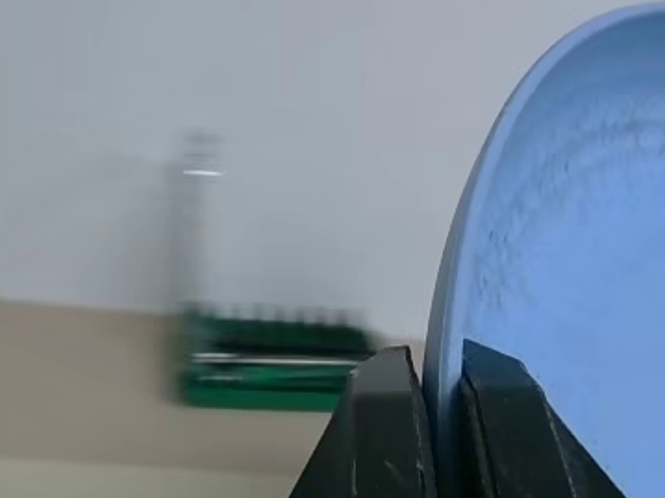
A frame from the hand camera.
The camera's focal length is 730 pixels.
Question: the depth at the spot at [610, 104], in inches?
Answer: That's 5.9 in.

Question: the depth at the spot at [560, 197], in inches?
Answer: That's 5.5 in.

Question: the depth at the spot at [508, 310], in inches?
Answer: That's 4.9 in.

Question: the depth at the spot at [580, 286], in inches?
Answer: That's 5.4 in.

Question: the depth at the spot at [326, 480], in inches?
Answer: That's 2.6 in.

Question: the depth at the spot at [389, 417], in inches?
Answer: That's 2.9 in.

